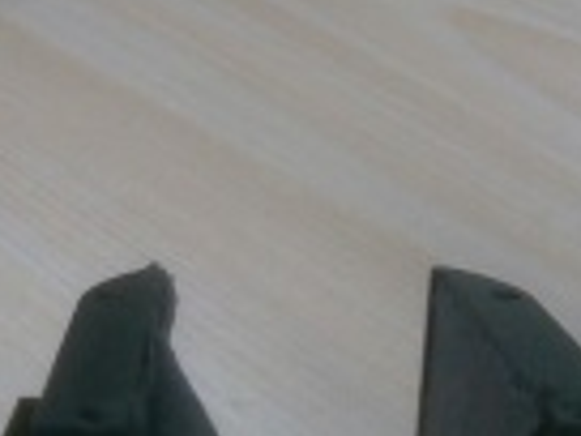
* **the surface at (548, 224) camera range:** 19.1 cm.
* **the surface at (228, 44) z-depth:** 23.2 cm.
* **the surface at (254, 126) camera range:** 21.3 cm.
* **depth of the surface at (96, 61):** 23.0 cm.
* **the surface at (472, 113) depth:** 21.2 cm.
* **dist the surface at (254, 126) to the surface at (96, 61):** 4.7 cm.
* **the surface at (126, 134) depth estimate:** 21.3 cm.
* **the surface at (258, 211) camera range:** 19.7 cm.
